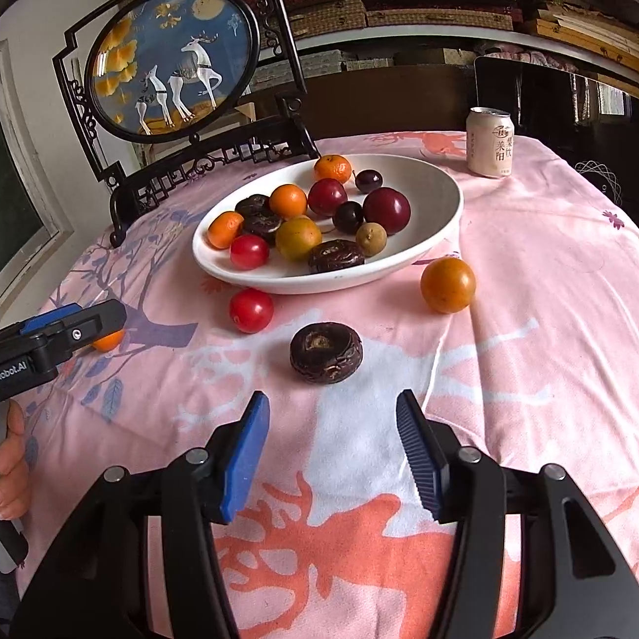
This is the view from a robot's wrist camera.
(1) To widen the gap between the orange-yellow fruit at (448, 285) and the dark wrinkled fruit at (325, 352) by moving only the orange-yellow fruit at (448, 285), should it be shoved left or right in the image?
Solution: Right
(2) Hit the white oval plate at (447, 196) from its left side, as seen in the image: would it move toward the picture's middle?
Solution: No
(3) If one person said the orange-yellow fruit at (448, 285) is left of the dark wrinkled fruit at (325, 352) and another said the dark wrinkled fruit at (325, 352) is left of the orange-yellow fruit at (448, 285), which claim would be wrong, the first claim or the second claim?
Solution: The first claim
